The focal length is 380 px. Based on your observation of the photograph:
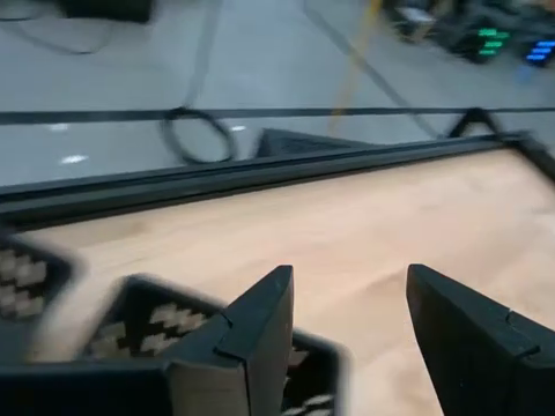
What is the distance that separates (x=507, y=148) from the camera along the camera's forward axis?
0.585 m

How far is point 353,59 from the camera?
289.9cm

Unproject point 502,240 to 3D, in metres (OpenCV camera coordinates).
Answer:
(0.254, 0.037, 0.398)

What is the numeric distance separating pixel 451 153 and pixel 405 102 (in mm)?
2431

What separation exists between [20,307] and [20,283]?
15mm

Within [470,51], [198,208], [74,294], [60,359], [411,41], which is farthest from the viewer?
[470,51]

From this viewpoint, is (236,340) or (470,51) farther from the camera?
(470,51)

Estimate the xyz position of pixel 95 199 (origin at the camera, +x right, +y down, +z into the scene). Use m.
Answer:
(-0.111, -0.005, 0.240)

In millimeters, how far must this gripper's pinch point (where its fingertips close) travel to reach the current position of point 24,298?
158

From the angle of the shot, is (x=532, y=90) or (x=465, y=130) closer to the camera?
(x=465, y=130)

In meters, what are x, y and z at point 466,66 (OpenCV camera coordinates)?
(2.095, -1.573, 3.958)

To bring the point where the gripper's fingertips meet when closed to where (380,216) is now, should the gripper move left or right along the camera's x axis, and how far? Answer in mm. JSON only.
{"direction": "right", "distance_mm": 79}

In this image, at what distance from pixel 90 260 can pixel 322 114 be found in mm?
2040

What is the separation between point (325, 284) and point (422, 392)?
0.097 meters

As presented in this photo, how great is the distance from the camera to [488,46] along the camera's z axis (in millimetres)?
4047

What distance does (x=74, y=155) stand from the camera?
4.477 feet

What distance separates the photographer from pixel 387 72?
2.991 m

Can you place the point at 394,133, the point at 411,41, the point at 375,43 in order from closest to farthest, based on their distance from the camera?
the point at 394,133 < the point at 375,43 < the point at 411,41

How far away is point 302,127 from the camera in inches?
78.32

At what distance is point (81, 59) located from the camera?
1734mm

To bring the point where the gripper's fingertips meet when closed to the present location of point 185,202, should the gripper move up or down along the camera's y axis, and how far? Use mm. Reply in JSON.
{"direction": "up", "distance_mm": 24}

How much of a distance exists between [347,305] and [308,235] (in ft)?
0.214

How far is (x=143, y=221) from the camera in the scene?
0.259 meters

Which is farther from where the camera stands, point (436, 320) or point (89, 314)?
point (89, 314)

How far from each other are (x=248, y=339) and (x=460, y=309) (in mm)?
42

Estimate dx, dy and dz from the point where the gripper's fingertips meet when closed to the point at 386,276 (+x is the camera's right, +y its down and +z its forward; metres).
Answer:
(0.070, 0.037, 0.194)

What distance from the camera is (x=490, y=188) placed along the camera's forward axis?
472 mm
